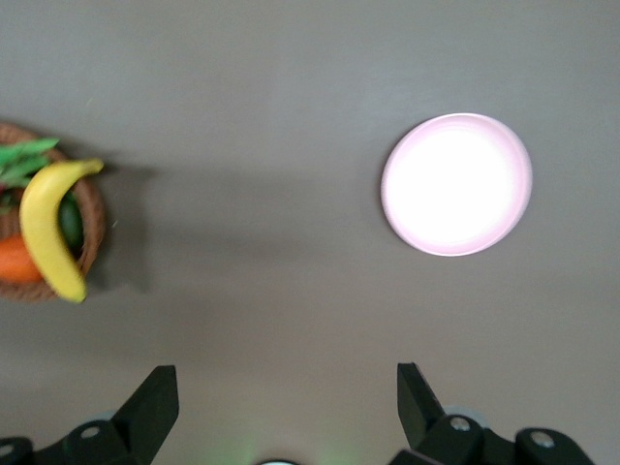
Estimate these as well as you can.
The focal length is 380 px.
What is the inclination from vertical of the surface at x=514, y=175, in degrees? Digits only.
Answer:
64
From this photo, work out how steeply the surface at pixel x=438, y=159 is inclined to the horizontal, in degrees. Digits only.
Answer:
3
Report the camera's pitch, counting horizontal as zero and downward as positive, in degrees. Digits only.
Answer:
75
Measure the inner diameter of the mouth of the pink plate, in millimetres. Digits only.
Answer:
187
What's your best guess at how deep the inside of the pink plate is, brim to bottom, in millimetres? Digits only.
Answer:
15
